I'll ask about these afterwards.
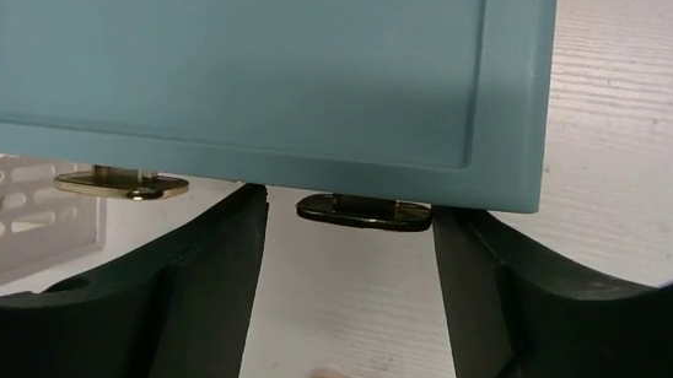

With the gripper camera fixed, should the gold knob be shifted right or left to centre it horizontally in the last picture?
Right
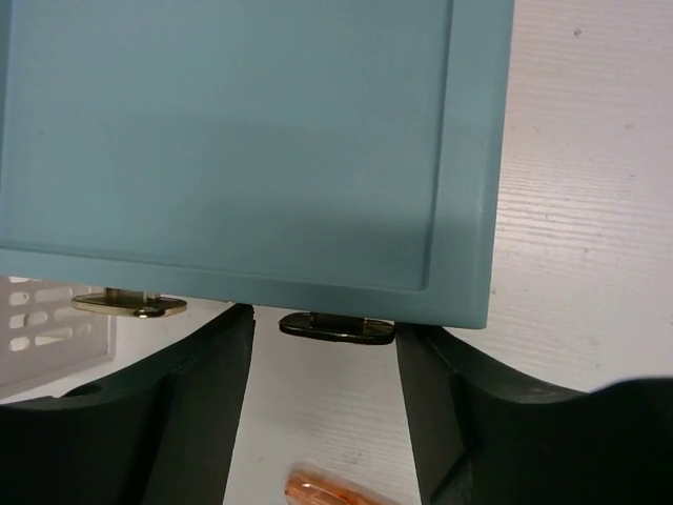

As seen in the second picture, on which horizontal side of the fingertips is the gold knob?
Left
